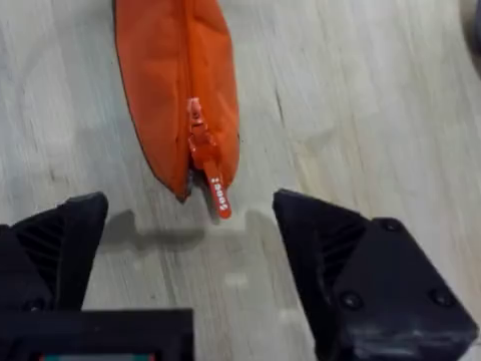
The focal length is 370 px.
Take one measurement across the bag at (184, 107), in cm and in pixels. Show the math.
True span ≈ 8.2 cm
Endpoints: (130, 113), (237, 102)
Span in pixels = √((237 - 130)² + (113 - 102)²) = 108 px
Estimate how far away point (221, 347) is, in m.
0.315
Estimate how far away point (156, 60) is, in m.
0.249
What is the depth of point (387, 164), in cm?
33.8
